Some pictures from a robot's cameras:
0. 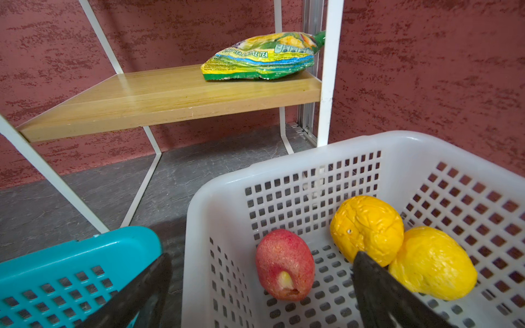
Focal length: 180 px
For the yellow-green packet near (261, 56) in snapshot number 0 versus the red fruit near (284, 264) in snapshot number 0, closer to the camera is the red fruit.
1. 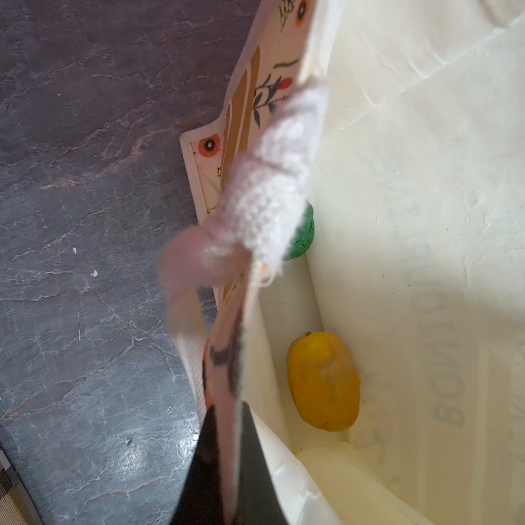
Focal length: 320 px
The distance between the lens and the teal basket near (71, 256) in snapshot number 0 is 12.8 centimeters.
